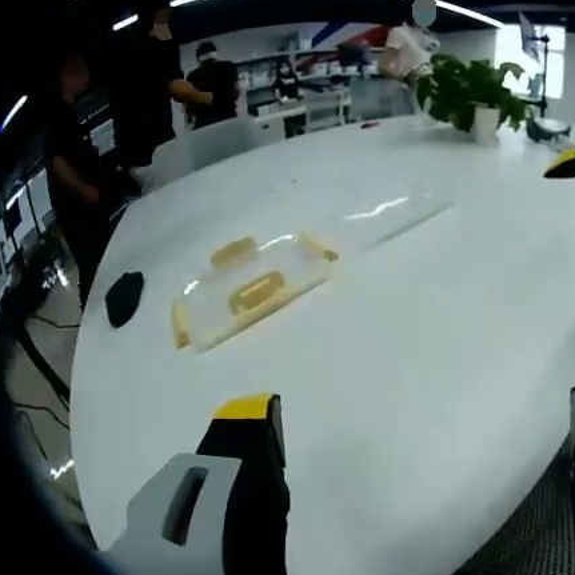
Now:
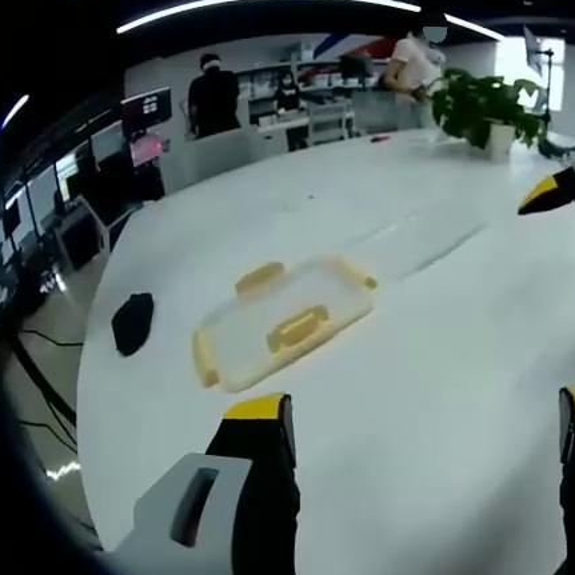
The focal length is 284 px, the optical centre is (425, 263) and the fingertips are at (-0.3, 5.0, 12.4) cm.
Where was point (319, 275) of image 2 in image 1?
[283, 247]
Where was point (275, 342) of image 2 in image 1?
[234, 305]
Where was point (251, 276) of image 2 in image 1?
[224, 251]
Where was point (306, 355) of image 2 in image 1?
[265, 318]
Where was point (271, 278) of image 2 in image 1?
[243, 252]
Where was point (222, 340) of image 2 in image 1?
[194, 306]
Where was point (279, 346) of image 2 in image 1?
[238, 308]
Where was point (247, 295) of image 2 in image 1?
[221, 268]
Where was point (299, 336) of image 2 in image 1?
[257, 300]
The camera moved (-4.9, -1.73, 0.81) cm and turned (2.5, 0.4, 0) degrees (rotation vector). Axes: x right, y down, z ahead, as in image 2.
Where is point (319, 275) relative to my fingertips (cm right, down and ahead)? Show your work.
Same point in image 1: (283, 247)
Lens distortion: too large to triangulate
Depth by eye: about 30.9 cm
Right of the camera: about -12.2 cm
Down from the camera: about 1.3 cm
From the fingertips = (right, down, depth) - fingertips = (-12.2, 1.3, 30.9) - (-0.3, 5.0, 12.4) = (-11.9, -3.7, 18.5) cm
Between the fingers? no
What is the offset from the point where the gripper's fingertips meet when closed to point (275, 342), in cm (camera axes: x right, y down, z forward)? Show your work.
Same point in image 1: (234, 305)
Lens distortion: too large to triangulate
Depth by eye: about 19.4 cm
Right of the camera: about -11.8 cm
Down from the camera: about 6.2 cm
From the fingertips = (right, down, depth) - fingertips = (-11.8, 6.2, 19.4) - (-0.3, 5.0, 12.4) = (-11.5, 1.2, 7.0) cm
Between the fingers? no
